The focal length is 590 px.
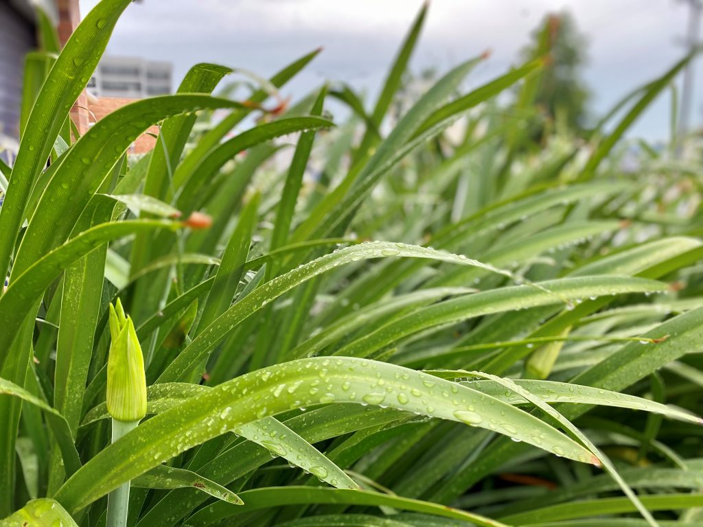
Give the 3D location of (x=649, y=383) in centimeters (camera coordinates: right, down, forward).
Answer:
(59, 24, 117)

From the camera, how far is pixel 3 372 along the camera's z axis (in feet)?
1.85

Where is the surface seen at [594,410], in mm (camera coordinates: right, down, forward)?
(465, 281, 1128)

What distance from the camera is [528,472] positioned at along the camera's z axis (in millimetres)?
1099

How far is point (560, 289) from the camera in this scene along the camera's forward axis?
0.75 metres

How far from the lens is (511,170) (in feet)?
7.61

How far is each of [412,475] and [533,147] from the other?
220 centimetres

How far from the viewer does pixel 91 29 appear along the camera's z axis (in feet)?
1.64

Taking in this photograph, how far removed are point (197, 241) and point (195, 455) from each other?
0.54 m

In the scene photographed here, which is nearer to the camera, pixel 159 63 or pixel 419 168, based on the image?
pixel 159 63

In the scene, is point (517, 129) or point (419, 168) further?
point (419, 168)

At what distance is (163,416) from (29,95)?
2.43 feet

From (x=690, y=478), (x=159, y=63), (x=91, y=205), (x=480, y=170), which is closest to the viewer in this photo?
(x=91, y=205)

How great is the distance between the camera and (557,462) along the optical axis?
1.07m

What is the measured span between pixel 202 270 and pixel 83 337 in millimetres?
253

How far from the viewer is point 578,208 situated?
143 cm

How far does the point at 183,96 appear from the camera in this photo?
451 millimetres

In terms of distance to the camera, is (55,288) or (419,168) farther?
(419,168)

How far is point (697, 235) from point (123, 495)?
1.26 meters

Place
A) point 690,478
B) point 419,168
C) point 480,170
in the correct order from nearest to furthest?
1. point 690,478
2. point 480,170
3. point 419,168

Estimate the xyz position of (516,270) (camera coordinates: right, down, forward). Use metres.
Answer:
(0.33, 0.01, 1.17)

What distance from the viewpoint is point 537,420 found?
447mm

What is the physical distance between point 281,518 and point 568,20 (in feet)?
101
